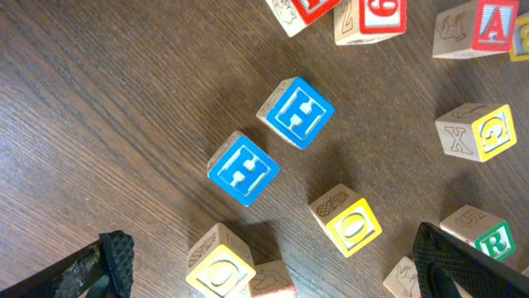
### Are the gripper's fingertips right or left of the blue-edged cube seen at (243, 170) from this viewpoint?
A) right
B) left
A

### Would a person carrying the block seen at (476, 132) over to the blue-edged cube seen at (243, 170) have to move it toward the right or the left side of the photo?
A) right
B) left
B

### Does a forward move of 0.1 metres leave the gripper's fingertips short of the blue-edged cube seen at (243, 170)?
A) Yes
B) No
B

